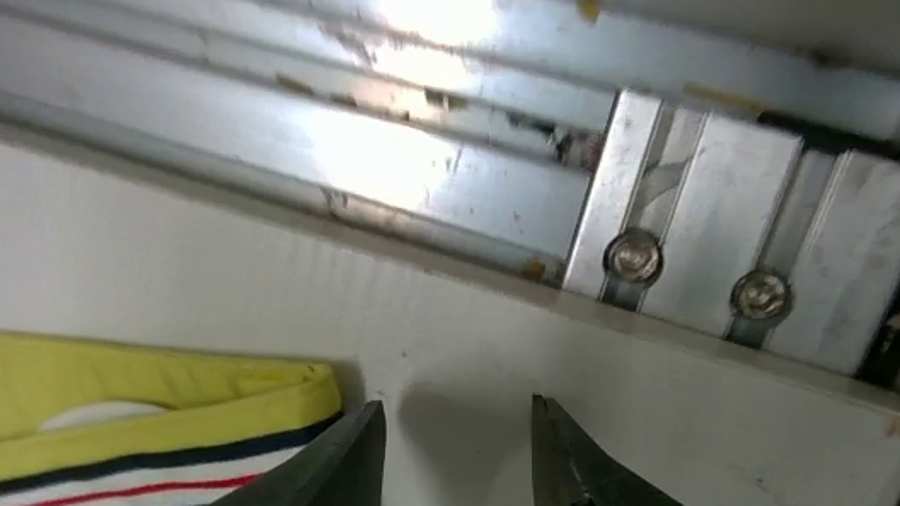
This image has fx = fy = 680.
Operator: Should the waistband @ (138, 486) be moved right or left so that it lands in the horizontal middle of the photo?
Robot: Right
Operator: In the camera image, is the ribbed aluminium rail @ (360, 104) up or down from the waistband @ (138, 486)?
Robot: Up
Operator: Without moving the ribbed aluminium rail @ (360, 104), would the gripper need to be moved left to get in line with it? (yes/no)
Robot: Yes
